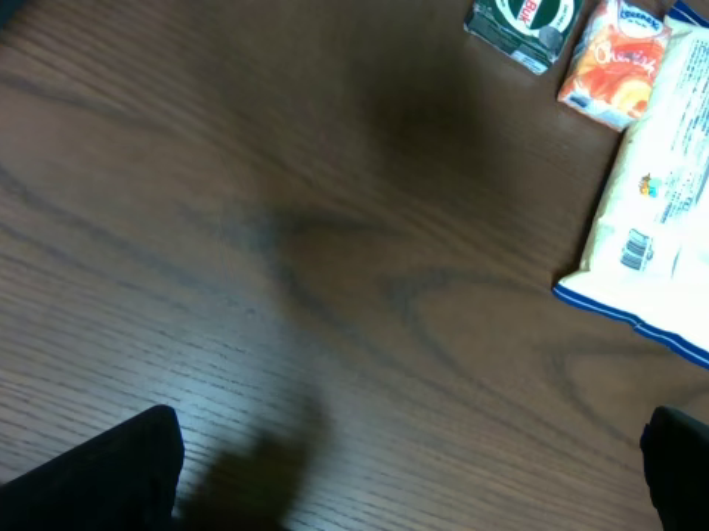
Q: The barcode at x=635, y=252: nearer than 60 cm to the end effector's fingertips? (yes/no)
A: yes
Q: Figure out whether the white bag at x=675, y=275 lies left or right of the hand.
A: right
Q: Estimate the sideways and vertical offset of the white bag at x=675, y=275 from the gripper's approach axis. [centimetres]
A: 16.5 cm right; 6.1 cm down
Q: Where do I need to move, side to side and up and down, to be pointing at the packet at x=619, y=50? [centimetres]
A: 13.4 cm right; 6.3 cm up
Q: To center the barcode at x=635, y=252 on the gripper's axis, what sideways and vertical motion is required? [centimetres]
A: 14.1 cm right; 5.0 cm down
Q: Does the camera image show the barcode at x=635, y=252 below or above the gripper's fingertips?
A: above
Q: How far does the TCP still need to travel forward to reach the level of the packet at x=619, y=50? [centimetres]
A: approx. 26.0 cm
